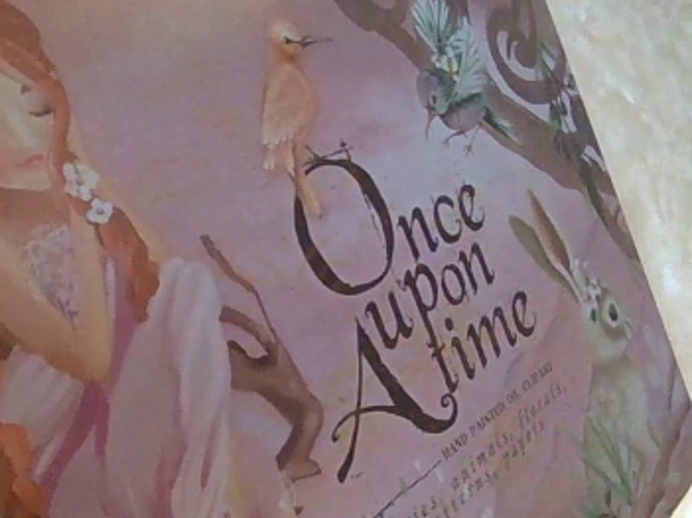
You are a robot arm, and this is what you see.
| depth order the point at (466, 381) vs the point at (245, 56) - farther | The point at (466, 381) |
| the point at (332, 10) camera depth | 0.161 meters |
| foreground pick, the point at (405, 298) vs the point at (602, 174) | The point at (405, 298) |
